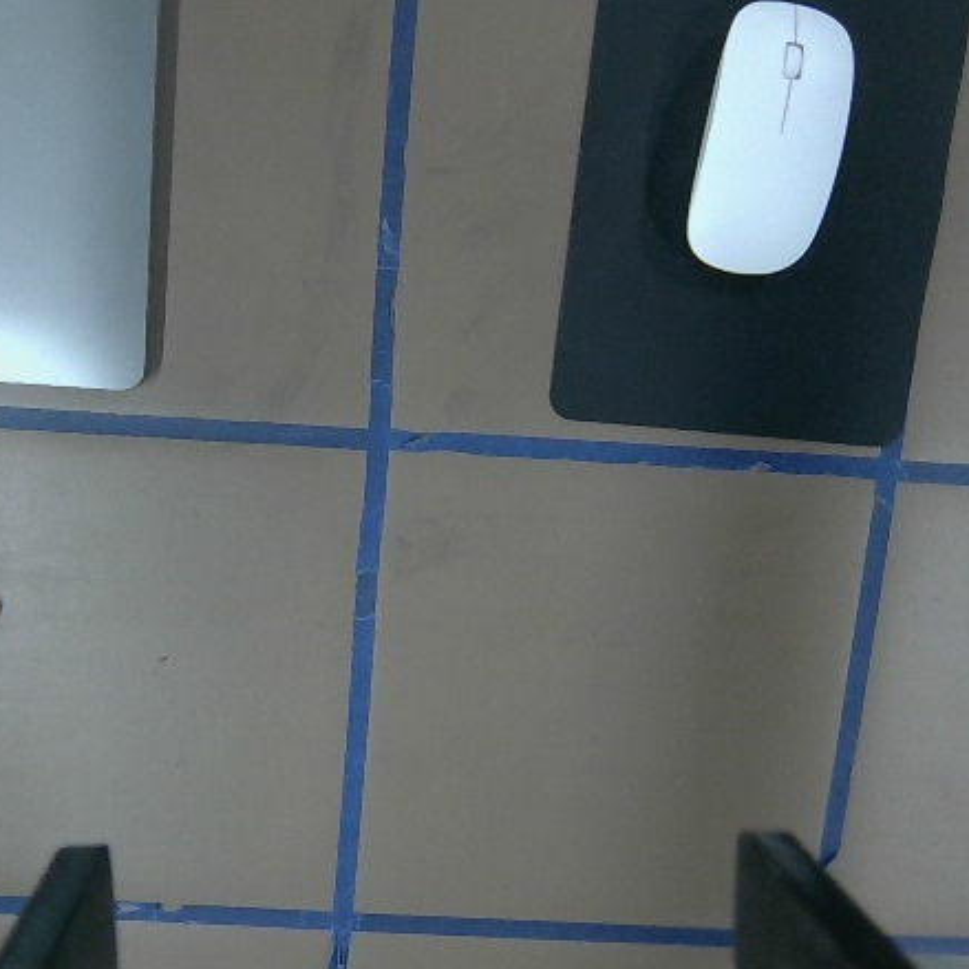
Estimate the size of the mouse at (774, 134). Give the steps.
Physical span ≈ 11.2 cm
Edges: (743, 275), (803, 6)
Span in pixels = √((803 - 743)² + (275 - 6)²) = 276 px
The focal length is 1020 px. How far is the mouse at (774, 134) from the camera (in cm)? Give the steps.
Distance = focal length · physical span / span in pixels = 1020 · 11.2 / 276 = 41.4 cm
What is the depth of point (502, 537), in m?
0.477
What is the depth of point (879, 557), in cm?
48.4
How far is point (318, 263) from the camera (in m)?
0.455
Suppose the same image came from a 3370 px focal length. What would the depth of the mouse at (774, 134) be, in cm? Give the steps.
Distance = focal length · physical span / span in pixels = 3370 · 11.2 / 276 = 136.8 cm
